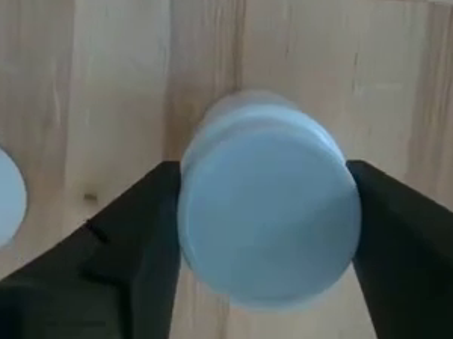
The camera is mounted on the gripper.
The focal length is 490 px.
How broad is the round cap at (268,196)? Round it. 3 centimeters.
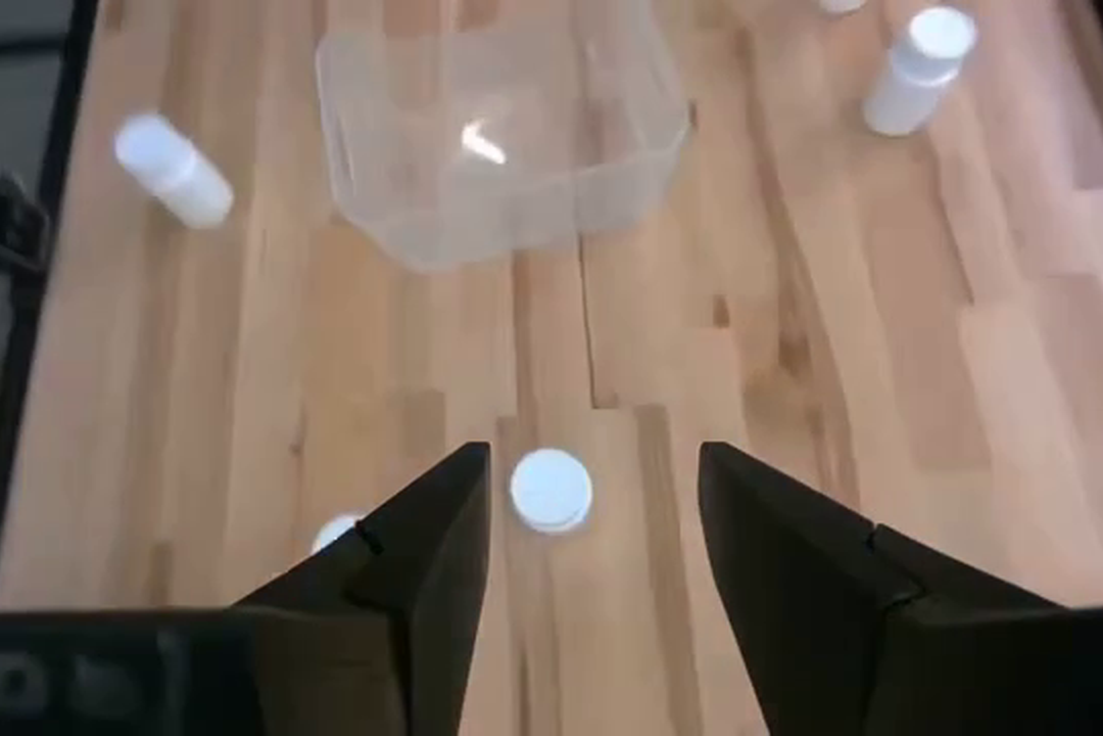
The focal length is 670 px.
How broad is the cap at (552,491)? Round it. 4 centimeters.
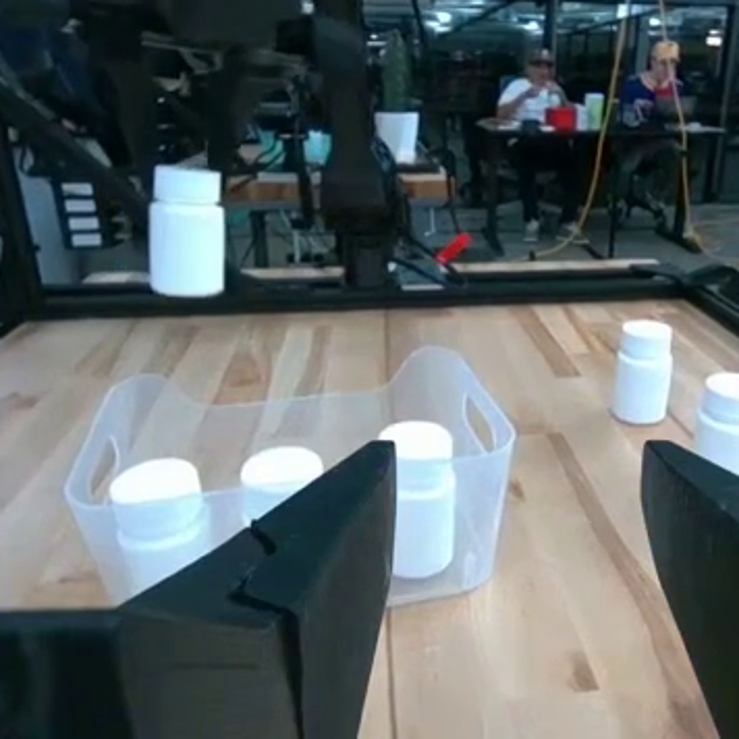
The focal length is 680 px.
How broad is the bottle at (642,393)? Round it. 4 centimeters.
